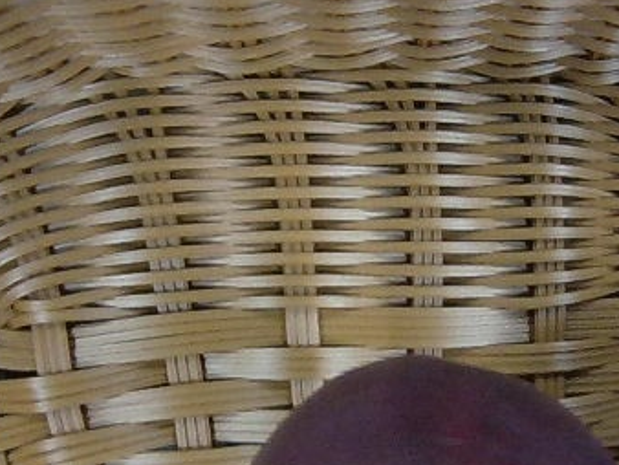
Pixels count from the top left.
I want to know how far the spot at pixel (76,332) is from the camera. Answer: Approximately 22.0 cm.
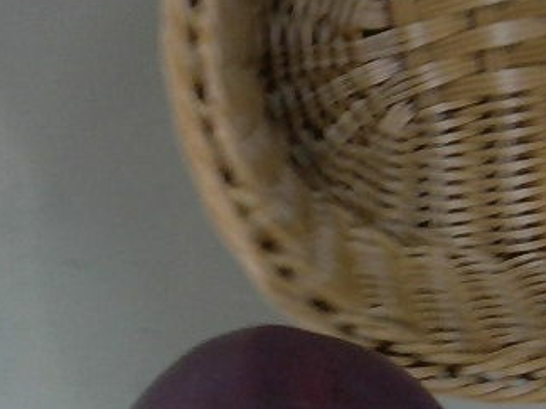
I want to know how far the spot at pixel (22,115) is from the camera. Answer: Approximately 28.6 cm.
